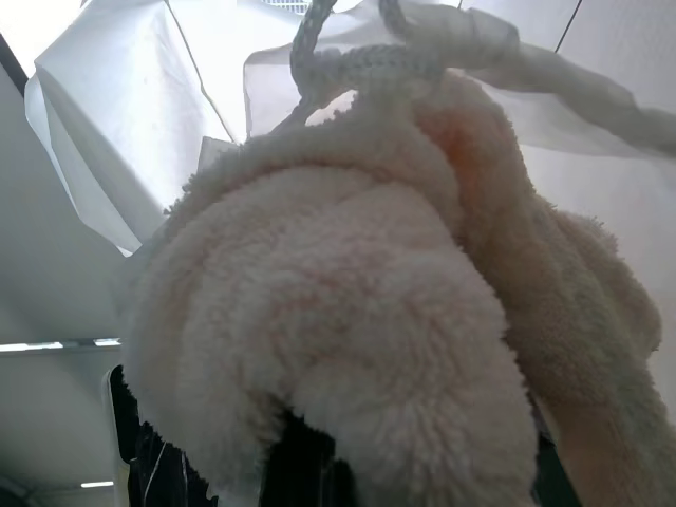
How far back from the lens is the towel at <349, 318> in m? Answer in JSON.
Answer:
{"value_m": 0.053}
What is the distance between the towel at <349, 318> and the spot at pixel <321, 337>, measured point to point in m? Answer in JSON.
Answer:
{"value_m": 0.004}
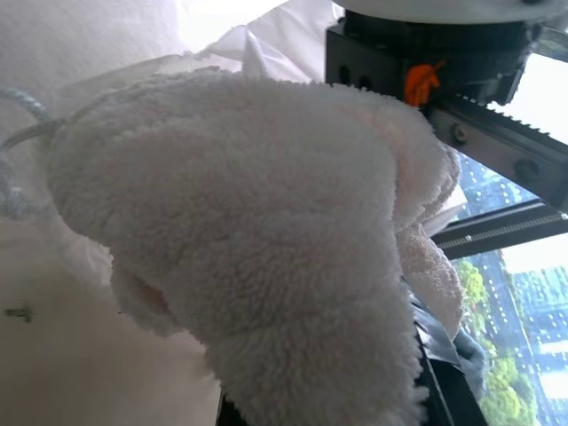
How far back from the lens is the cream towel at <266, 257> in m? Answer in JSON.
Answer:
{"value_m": 0.053}
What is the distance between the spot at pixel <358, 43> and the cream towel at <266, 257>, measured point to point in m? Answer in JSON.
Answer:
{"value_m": 0.082}
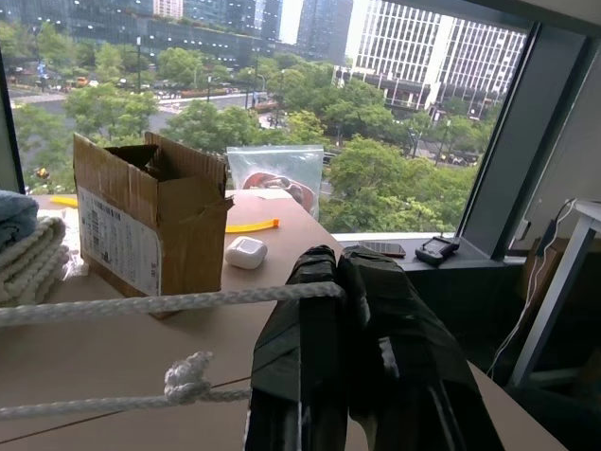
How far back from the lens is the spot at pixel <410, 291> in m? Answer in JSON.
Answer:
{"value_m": 0.072}
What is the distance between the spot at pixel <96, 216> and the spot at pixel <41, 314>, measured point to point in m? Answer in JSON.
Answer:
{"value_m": 0.336}
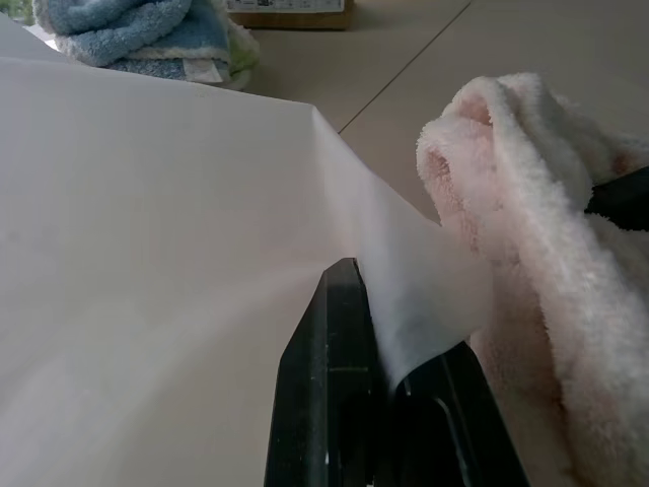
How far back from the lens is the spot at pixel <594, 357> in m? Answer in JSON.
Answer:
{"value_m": 0.063}
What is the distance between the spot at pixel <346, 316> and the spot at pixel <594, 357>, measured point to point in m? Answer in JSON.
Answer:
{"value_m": 0.040}
